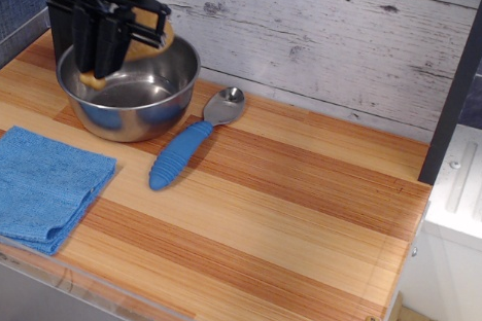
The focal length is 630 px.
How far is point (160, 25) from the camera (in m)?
0.45
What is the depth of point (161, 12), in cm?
44.6
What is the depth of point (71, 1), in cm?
47.8
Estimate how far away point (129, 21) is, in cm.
46.6
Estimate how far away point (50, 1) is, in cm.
48.6
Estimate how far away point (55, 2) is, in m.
0.48
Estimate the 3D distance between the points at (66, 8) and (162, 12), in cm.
8.4
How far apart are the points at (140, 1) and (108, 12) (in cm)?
3.3
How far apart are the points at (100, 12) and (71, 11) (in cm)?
2.7
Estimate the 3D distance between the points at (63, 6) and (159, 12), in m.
0.09
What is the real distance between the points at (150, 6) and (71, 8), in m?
0.07
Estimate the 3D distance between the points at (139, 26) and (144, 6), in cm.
1.8
